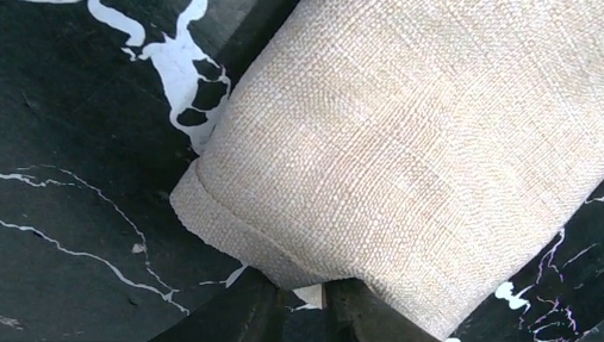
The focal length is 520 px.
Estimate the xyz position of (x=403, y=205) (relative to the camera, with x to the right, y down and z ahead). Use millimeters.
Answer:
(22, 8, 113)

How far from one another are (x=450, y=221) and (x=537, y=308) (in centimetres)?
13.8

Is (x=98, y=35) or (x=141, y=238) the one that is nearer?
(x=98, y=35)

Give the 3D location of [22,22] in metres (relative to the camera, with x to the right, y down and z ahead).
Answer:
(-0.051, -0.027, 0.095)

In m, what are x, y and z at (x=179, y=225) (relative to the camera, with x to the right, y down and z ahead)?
(-0.031, 0.014, 0.132)

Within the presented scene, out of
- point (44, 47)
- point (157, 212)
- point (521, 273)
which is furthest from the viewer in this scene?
point (521, 273)

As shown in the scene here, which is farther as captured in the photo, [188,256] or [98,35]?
[188,256]

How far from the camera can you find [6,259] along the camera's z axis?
11.9 cm

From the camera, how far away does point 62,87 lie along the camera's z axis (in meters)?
0.103

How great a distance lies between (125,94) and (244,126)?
2.6cm

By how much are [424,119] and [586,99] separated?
1.62 inches

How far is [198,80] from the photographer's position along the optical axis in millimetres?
113

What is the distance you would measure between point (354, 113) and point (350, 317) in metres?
0.041

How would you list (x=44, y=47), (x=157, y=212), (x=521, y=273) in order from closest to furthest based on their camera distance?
(x=44, y=47)
(x=157, y=212)
(x=521, y=273)

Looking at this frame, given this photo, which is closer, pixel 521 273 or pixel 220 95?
pixel 220 95

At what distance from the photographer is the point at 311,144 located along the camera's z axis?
0.106 meters

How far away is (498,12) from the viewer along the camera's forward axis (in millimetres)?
102

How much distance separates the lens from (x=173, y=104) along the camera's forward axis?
0.114 meters

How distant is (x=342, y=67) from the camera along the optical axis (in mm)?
102

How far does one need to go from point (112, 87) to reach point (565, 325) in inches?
9.33

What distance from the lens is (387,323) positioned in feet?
0.285

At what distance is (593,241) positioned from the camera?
8.33 inches

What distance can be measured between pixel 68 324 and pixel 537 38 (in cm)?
13.4
